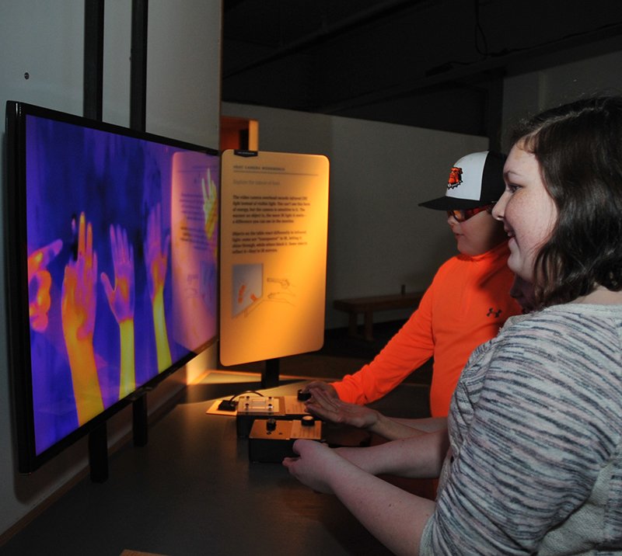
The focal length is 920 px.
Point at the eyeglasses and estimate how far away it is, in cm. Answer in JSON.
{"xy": [468, 212], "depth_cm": 221.3}
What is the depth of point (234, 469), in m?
2.002
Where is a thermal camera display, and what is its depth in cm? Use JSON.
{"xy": [113, 266], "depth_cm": 180.0}
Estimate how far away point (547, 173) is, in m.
1.442
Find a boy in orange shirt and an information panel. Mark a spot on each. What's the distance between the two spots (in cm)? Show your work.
Boy in orange shirt: pixel (447, 296), depth: about 236.0 cm
Information panel: pixel (273, 254), depth: about 259.9 cm
Gap across the image: about 46.9 cm
Depth gap = 259.9 - 236.0 = 23.9 cm
Total distance = sqrt(gap across the image^2 + depth gap^2) = sqrt(46.9^2 + 23.9^2) = 52.6 cm
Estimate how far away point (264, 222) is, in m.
2.556
